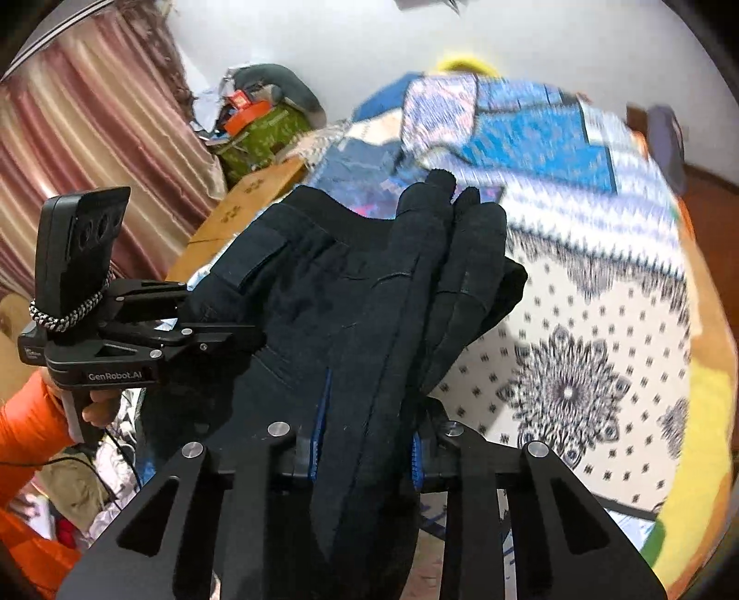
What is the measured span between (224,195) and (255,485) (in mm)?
1889

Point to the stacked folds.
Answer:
[443, 276]

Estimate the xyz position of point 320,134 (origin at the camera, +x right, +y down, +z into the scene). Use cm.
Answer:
(-16.3, -68.3, 97.5)

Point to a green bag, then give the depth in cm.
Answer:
(262,134), 129.5 cm

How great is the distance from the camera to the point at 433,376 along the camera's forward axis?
0.097 metres

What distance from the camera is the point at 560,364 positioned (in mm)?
170

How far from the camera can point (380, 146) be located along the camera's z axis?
1.657 ft

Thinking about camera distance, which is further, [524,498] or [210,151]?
[210,151]

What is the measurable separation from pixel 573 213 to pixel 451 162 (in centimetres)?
17.1

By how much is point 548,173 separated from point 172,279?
925mm

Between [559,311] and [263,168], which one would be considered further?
[263,168]

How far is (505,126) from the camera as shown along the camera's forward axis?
364 mm

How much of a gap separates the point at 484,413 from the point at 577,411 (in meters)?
0.070

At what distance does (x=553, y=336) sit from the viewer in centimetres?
18.5

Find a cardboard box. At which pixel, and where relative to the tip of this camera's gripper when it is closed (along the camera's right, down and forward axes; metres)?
(232,221), offset (-0.373, -0.280, 0.607)

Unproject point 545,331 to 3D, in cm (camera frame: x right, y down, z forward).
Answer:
(14.4, 2.0, 19.0)

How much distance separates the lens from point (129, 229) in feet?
3.804

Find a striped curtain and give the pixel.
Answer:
[92,152]

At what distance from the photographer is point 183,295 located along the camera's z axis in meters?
0.183

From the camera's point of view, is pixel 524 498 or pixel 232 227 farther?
pixel 232 227

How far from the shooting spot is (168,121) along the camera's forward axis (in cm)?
118.5
